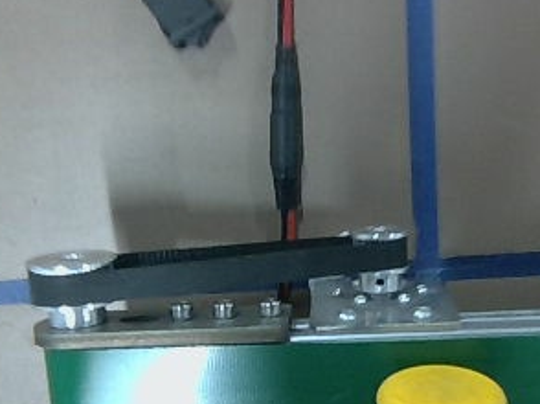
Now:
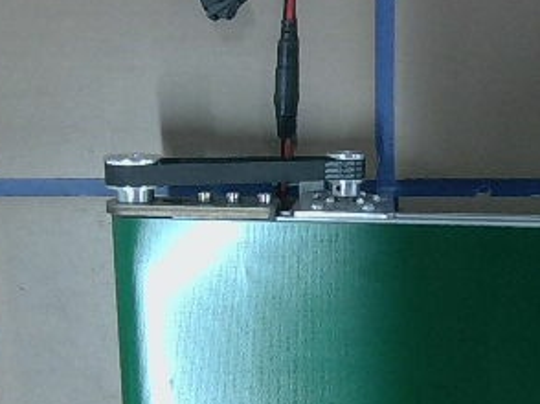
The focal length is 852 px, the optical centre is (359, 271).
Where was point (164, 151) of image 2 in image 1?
[116, 239]
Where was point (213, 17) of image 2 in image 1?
[178, 45]
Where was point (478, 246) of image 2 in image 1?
out of view
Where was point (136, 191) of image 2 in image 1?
[79, 312]
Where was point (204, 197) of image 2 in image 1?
[181, 312]
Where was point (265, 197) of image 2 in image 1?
[271, 307]
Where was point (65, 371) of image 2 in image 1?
out of view
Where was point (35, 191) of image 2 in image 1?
out of view
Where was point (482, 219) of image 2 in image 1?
out of view
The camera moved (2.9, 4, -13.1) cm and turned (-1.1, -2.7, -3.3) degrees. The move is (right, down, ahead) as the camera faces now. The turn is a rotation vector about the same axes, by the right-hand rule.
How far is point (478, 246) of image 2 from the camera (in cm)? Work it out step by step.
Match in image 1: out of view, so can't triangulate
Depth by eye ≈ 40.0 cm
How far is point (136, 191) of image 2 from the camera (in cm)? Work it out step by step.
Match in image 1: (79, 312)
Lens distortion: small
With the camera's turn undone = (79, 312) rotated by (1.1, 2.7, 3.3) degrees = (122, 280)
Parallax in y = 280 - 191 = 89 px
Pixels from centre = 280 - 271 = 9 px
Depth = (focal length * move down - pixels from centre * move ahead) / parallax = (852 * 4 - 9 * (-13.1)) / 89 = (3408 - (-117.9)) / 89 = 3525.9 / 89 = 39.6 cm
